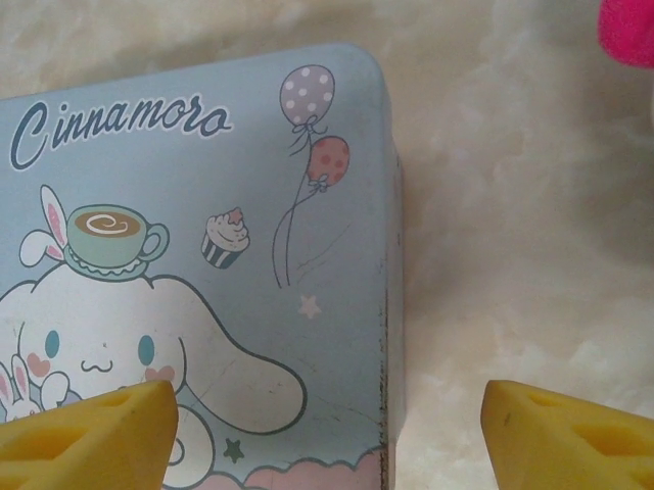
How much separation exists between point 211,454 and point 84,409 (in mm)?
40

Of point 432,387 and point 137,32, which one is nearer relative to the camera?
point 432,387

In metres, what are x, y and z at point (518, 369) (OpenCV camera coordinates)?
(0.073, 0.046, 0.152)

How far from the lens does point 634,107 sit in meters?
0.15

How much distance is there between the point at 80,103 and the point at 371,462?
0.447ft

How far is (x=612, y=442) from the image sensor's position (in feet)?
0.23

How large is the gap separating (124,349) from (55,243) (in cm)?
4.2

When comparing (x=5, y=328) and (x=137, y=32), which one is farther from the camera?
(x=137, y=32)

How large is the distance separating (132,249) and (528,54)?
169 millimetres

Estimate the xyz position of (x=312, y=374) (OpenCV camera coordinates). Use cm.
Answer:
(-0.4, 3.1, 9.8)

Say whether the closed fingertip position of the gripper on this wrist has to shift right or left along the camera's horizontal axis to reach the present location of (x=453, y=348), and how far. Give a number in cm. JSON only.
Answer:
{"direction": "right", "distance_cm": 5.0}

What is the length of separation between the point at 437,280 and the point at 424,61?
0.10m

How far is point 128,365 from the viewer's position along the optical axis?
0.11 metres

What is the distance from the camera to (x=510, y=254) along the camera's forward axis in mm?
158

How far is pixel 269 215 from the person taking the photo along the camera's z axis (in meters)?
0.10

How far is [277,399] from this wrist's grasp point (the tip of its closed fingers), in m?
0.01

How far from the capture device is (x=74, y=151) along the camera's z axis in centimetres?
12.6

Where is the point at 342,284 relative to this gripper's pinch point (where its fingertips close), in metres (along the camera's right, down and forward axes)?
(0.003, -0.027, 0.005)

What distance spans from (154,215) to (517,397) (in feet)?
0.34

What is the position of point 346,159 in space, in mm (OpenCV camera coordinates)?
(5, -22, 101)

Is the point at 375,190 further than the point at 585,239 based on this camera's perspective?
No

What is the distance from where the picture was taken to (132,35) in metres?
0.23

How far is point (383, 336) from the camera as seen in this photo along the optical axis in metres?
0.10

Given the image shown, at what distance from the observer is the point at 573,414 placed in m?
0.07

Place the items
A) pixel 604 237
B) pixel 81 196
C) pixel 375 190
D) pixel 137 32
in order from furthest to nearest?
pixel 137 32
pixel 604 237
pixel 81 196
pixel 375 190

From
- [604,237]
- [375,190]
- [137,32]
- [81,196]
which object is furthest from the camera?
[137,32]

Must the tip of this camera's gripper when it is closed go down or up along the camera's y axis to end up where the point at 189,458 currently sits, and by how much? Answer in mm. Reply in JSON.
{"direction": "down", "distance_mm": 20}
